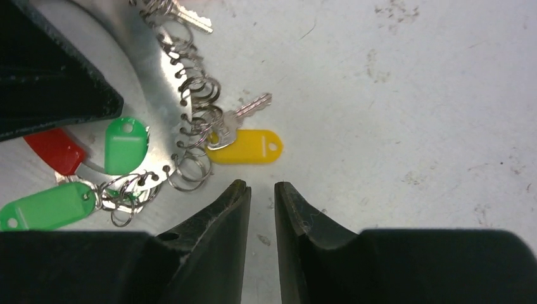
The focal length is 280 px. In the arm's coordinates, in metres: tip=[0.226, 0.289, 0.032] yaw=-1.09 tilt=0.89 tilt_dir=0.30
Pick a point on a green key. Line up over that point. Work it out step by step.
Green key: pixel (125, 142)
Spot straight below the gripper: (250, 179)
Offset right in the image ≈ -0.074 m
Offset up in the image ≈ 0.024 m
Image right, in the arm's axes = (cos(yaw), sin(yaw)) = (cos(-1.09), sin(-1.09)) = (0.462, -0.887)
Image up, in the arm's axes = (-sin(yaw), cos(yaw)) = (0.887, 0.462)
Move = offset right · image right + offset up · image up = -0.074 · (0.462, -0.887) + 0.024 · (0.887, 0.462) = (-0.013, 0.077) m
Goal = tip + move = (0.226, 0.289) + (-0.013, 0.077) = (0.213, 0.366) m
Length of the move = √((-0.013)² + 0.077²) = 0.078 m
Lined up before moving (within 0.02 m)? 0.078 ≥ 0.02, so no
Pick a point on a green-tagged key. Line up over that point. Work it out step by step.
Green-tagged key: pixel (47, 210)
Spot straight below the gripper: (250, 179)
Offset right in the image ≈ -0.115 m
Offset up in the image ≈ -0.015 m
Image right, in the arm's axes = (cos(yaw), sin(yaw)) = (cos(-1.09), sin(-1.09)) = (0.462, -0.887)
Image up, in the arm's axes = (-sin(yaw), cos(yaw)) = (0.887, 0.462)
Move = offset right · image right + offset up · image up = -0.115 · (0.462, -0.887) + (-0.015) · (0.887, 0.462) = (-0.066, 0.095) m
Goal = tip + move = (0.226, 0.289) + (-0.066, 0.095) = (0.160, 0.384) m
Length of the move = √((-0.066)² + 0.095²) = 0.116 m
Lined up before moving (within 0.02 m)? 0.116 ≥ 0.02, so no
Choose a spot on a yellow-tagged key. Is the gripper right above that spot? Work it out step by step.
Yellow-tagged key: pixel (256, 148)
Spot straight below the gripper: (250, 179)
Offset right in the image ≈ 0.003 m
Offset up in the image ≈ 0.020 m
Image right, in the arm's axes = (cos(yaw), sin(yaw)) = (cos(-1.09), sin(-1.09)) = (0.462, -0.887)
Image up, in the arm's axes = (-sin(yaw), cos(yaw)) = (0.887, 0.462)
Move = offset right · image right + offset up · image up = 0.003 · (0.462, -0.887) + 0.020 · (0.887, 0.462) = (0.019, 0.007) m
Goal = tip + move = (0.226, 0.289) + (0.019, 0.007) = (0.245, 0.296) m
Length of the move = √(0.019² + 0.007²) = 0.02025 m
Lined up (within 0.02 m)? 0.02025 ≥ 0.02, so no
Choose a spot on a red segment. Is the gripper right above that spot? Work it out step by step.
Red segment: pixel (56, 149)
Spot straight below the gripper: (250, 179)
Offset right in the image ≈ -0.109 m
Offset up in the image ≈ 0.020 m
Image right, in the arm's axes = (cos(yaw), sin(yaw)) = (cos(-1.09), sin(-1.09)) = (0.462, -0.887)
Image up, in the arm's axes = (-sin(yaw), cos(yaw)) = (0.887, 0.462)
Move = offset right · image right + offset up · image up = -0.109 · (0.462, -0.887) + 0.020 · (0.887, 0.462) = (-0.033, 0.106) m
Goal = tip + move = (0.226, 0.289) + (-0.033, 0.106) = (0.193, 0.395) m
Length of the move = √((-0.033)² + 0.106²) = 0.111 m
Lined up (within 0.02 m)? 0.111 ≥ 0.02, so no
